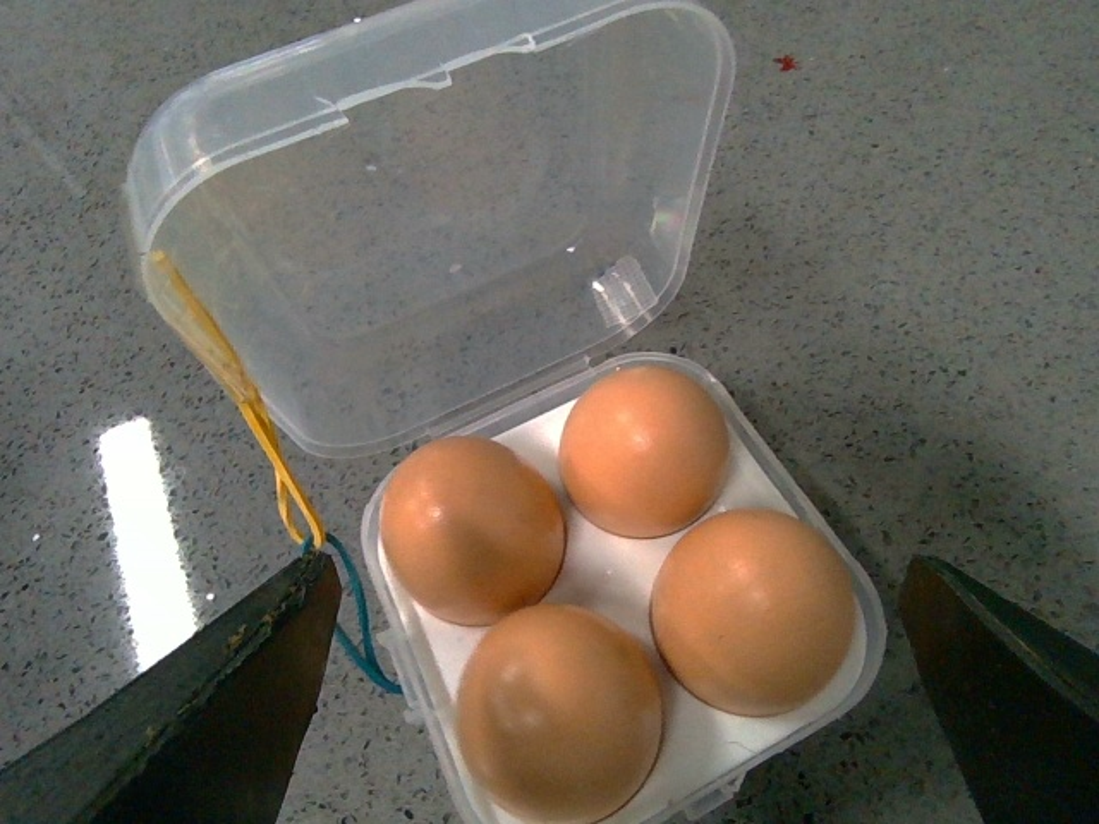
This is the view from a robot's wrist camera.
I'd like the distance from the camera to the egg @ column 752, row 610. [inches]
5.1 inches
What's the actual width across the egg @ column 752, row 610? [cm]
4.0 centimetres
